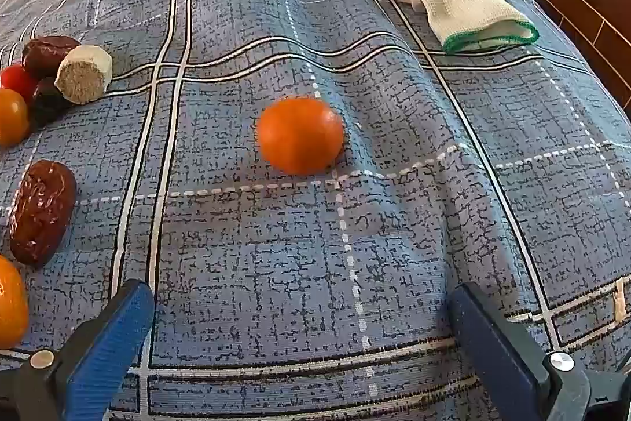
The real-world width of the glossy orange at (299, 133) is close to 1.3 inches.
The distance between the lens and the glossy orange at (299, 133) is 4.9 inches.
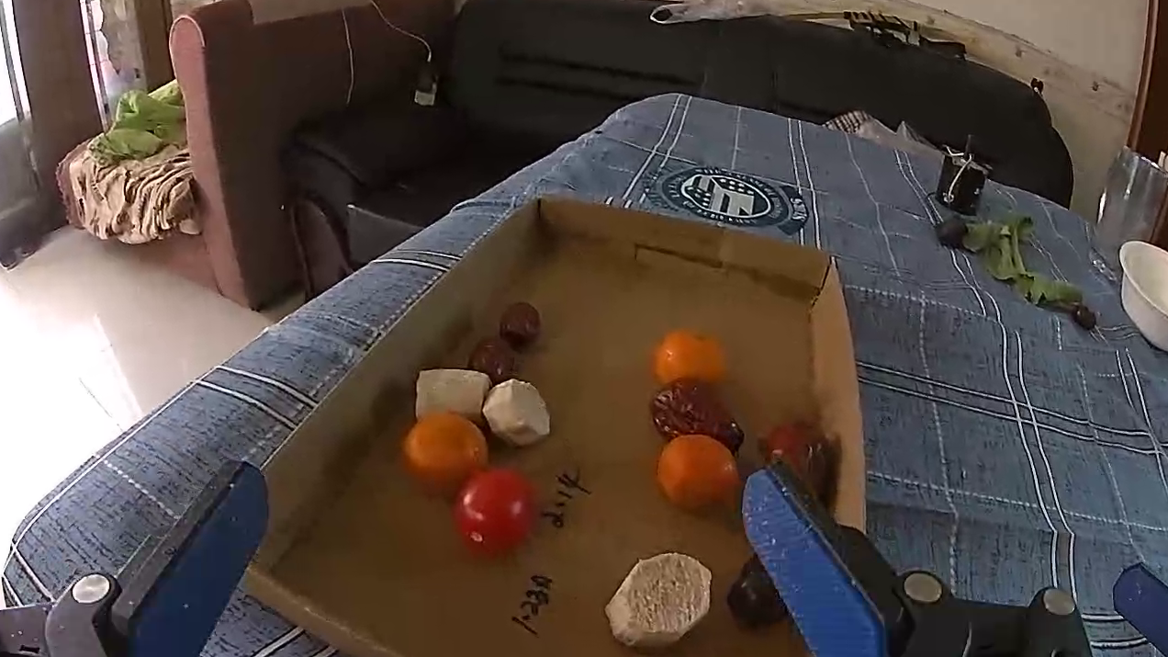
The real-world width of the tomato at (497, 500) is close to 1.1 inches.
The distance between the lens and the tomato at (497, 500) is 7.4 inches.
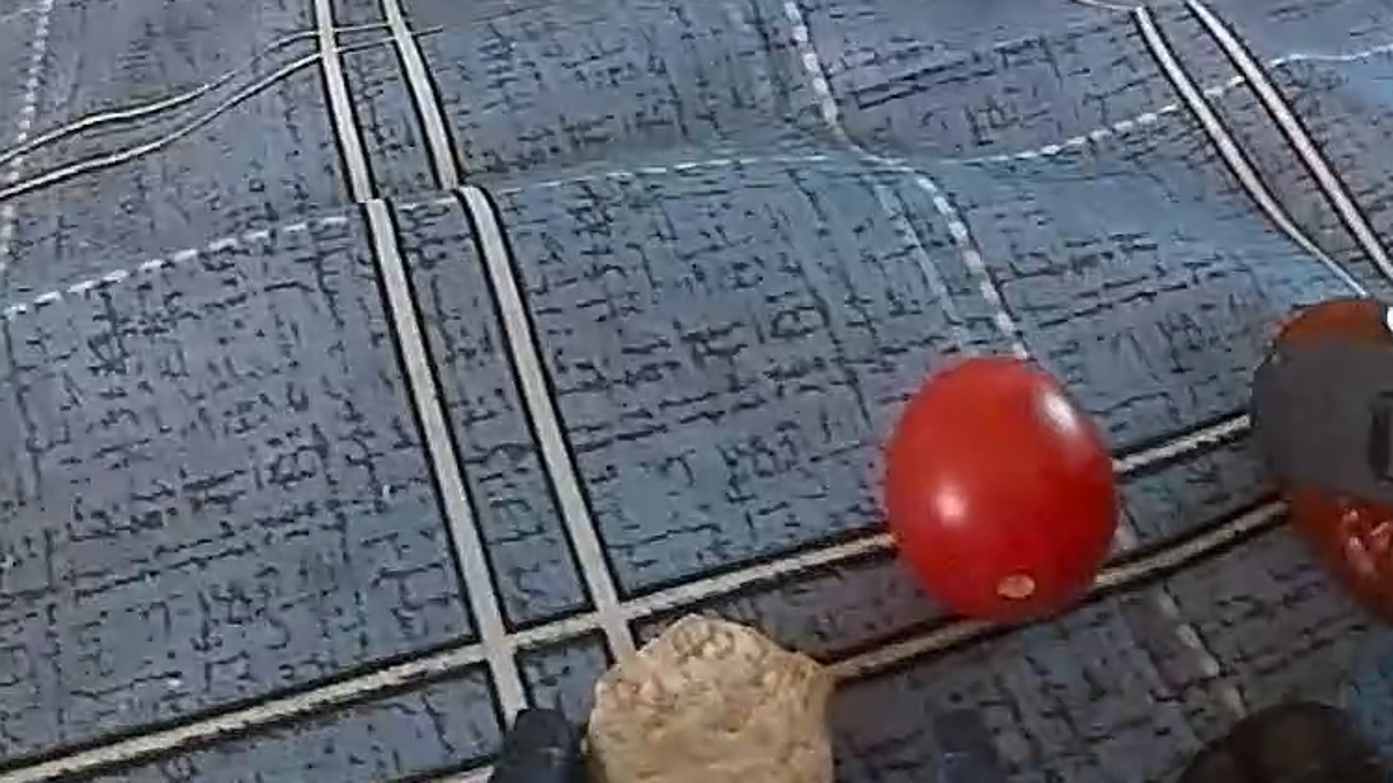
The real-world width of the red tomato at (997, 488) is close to 1.1 inches.
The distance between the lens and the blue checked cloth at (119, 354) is 5.7 inches.
